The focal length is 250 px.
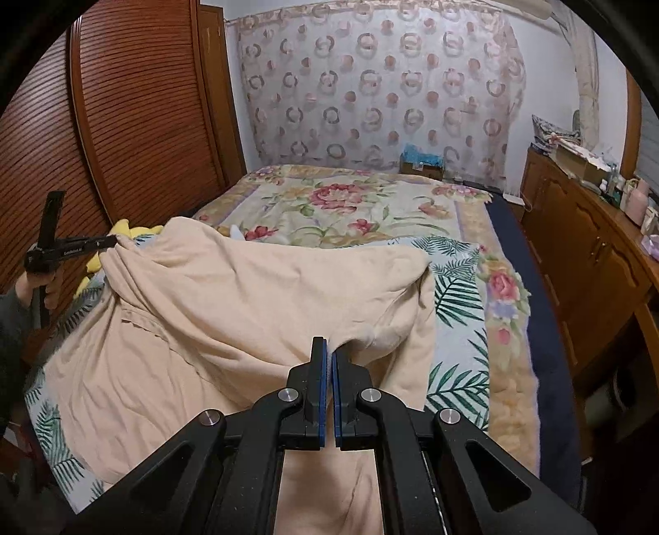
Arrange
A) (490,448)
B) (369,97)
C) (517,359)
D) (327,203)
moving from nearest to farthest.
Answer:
(490,448)
(517,359)
(327,203)
(369,97)

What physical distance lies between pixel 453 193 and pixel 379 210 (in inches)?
18.44

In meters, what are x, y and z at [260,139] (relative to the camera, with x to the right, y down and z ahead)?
(-0.623, -1.291, 2.029)

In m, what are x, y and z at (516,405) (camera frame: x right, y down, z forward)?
(0.385, 0.254, 0.381)

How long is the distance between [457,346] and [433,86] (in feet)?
6.418

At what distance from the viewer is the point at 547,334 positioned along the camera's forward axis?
1.650 ft

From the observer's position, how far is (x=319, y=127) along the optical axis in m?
1.829

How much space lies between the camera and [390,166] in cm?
183.2

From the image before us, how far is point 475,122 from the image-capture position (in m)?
1.383

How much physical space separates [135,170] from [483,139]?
2110 mm

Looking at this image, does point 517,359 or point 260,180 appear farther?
point 260,180

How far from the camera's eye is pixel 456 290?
29.8cm

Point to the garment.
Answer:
(255, 303)

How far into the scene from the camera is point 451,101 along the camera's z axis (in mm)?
1373

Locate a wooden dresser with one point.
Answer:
(597, 247)

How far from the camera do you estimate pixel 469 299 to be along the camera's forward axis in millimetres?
285

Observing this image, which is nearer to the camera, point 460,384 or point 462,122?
point 460,384

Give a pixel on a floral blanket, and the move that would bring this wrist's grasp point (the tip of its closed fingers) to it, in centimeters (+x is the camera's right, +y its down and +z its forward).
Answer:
(350, 206), offset (8.1, -34.0, 87.8)

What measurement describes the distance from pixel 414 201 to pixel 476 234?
31.8cm

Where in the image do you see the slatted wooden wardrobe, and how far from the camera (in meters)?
(136, 124), 0.675 meters

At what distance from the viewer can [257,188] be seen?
118.5 centimetres
